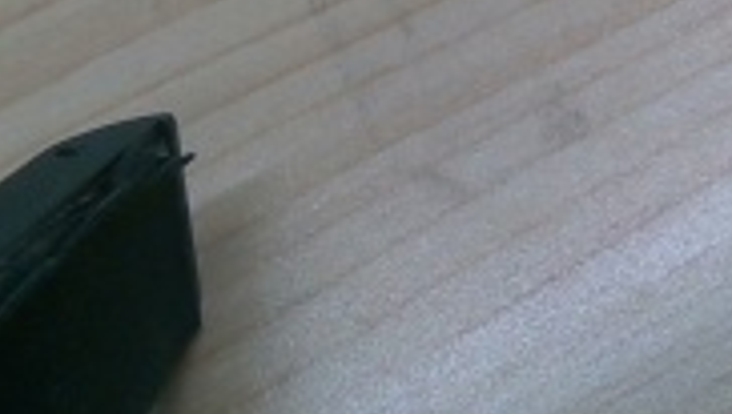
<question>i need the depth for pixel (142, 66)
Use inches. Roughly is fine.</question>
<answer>5</answer>
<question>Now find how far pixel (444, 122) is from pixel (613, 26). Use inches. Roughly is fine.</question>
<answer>1</answer>
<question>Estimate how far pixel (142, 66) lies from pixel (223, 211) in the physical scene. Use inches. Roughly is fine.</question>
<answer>1</answer>
